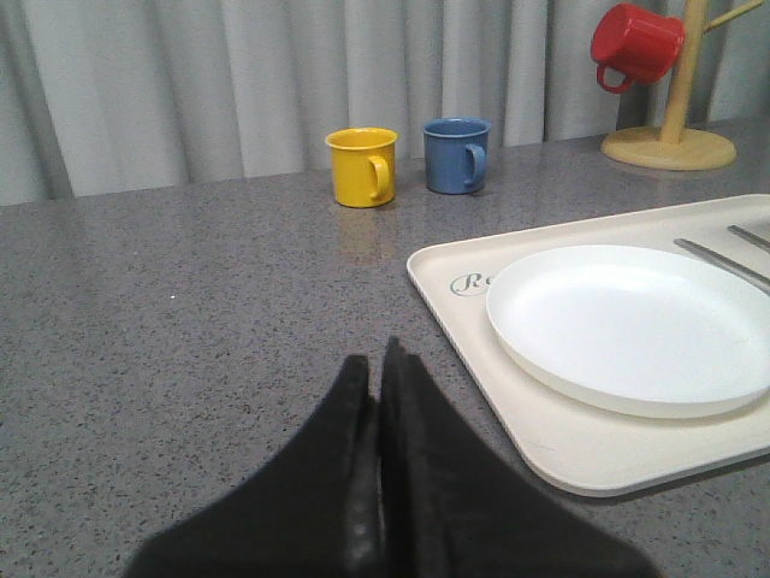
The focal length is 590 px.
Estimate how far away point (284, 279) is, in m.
0.496
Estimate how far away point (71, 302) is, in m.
0.480
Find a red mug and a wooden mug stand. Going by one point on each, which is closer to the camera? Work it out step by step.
Red mug: pixel (638, 42), depth ≈ 63.8 cm
Wooden mug stand: pixel (671, 147), depth ≈ 72.6 cm
Comparison: 63.8 < 72.6
Closer: red mug
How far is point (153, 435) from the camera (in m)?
0.338
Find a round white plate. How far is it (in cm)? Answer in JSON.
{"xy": [632, 330], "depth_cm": 40.2}
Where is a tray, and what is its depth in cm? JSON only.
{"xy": [590, 450], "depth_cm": 31.0}
